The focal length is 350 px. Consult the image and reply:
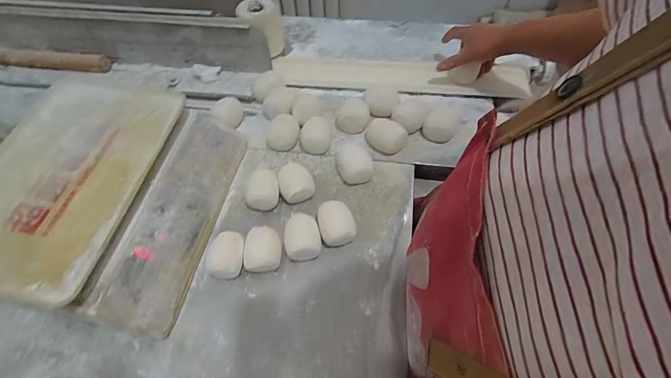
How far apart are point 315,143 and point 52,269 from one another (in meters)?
0.391

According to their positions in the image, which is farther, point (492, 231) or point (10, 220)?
point (10, 220)

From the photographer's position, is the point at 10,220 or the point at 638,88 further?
the point at 10,220

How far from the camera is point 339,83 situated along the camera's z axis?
68.5 cm

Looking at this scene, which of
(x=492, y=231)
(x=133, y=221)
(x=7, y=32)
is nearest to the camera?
(x=492, y=231)

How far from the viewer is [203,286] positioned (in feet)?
1.553

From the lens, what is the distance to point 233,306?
459 millimetres

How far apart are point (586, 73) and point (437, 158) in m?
0.339

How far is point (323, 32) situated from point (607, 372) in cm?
77.1

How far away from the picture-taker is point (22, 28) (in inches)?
27.12

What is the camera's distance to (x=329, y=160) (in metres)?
0.594

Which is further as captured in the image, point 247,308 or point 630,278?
point 247,308

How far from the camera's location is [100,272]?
1.356 ft

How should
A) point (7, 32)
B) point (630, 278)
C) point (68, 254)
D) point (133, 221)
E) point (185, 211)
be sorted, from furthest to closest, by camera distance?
1. point (7, 32)
2. point (185, 211)
3. point (133, 221)
4. point (68, 254)
5. point (630, 278)

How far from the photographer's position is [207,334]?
0.444m

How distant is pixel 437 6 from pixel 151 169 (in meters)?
1.411

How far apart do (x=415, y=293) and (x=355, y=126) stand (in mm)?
330

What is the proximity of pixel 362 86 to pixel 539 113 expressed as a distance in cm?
43.3

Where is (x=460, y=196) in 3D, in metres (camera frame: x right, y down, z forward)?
(0.119, 0.007, 0.338)

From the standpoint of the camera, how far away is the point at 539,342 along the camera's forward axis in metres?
0.242

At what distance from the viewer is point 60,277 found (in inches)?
15.53

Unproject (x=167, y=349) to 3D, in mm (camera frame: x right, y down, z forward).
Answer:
(-215, 205, 440)

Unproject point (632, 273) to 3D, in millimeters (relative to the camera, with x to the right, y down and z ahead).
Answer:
(171, 49, 205)
